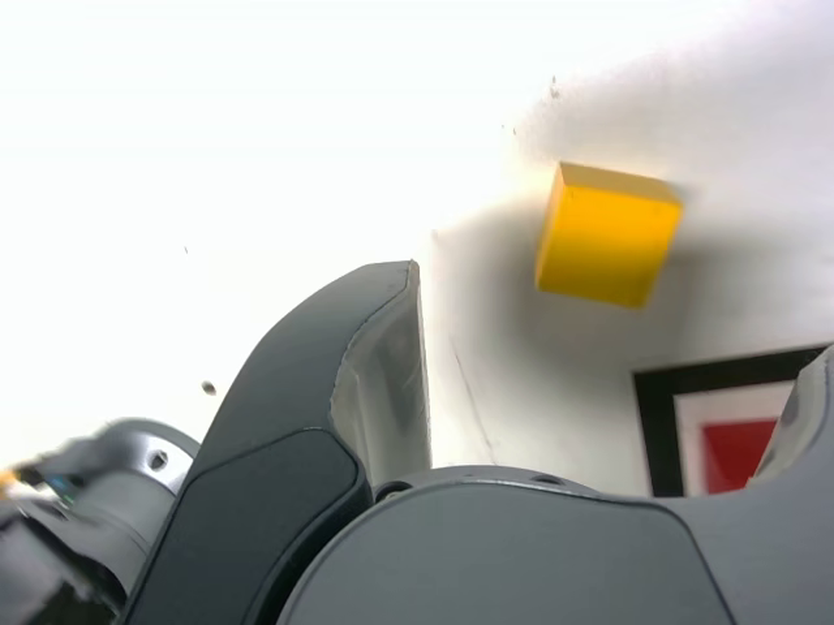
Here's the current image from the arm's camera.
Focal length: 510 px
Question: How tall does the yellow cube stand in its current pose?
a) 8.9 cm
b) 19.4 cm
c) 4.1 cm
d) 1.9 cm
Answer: c

